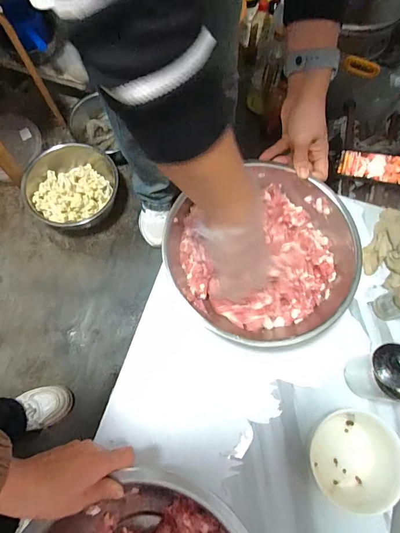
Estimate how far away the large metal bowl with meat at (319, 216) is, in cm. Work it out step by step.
Edges: (161, 252), (361, 252)
Actual size: about 29.2 cm
Size in pixels = 361 - 161 = 200 px
Focal length: about 340 px
Depth = focal length * actual size / size in pixels = 340 * 29.2 / 200 = 49.6 cm
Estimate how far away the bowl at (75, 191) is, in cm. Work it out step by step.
Edges: (21, 185), (118, 185)
Actual size: about 29.1 cm
Size in pixels = 118 - 21 = 97 px
Depth = focal length * actual size / size in pixels = 340 * 29.1 / 97 = 102.0 cm
